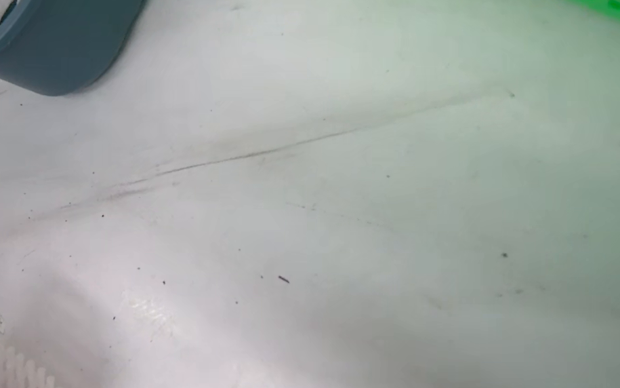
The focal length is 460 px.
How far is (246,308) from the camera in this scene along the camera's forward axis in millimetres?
176

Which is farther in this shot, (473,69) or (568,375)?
(473,69)

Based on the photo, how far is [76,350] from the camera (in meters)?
0.192

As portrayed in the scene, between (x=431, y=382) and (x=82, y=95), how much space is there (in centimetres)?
20.0

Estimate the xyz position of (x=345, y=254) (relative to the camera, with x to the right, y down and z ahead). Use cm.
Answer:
(1.1, 2.0, 17.2)

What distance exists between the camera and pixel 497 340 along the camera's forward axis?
0.511 ft

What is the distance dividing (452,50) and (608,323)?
9.1 centimetres

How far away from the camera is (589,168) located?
15.9 cm

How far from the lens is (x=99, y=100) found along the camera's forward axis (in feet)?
0.717

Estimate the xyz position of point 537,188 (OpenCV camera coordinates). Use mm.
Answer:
(68, -2, 161)

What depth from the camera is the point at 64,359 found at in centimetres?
19.3

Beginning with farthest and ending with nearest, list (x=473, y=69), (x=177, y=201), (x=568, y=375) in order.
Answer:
1. (x=177, y=201)
2. (x=473, y=69)
3. (x=568, y=375)

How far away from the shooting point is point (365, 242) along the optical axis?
0.171 m

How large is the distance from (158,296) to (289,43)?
115mm

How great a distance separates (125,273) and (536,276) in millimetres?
154

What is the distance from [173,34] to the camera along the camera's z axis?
0.213 metres

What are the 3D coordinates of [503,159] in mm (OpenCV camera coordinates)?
(60, -11, 165)

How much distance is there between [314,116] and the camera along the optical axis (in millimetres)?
185

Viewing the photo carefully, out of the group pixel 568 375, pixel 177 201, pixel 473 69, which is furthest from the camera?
pixel 177 201

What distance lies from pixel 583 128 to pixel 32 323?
0.235 metres

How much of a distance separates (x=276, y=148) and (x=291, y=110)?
0.052 feet

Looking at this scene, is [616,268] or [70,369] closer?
[616,268]

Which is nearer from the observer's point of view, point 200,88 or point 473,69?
point 473,69
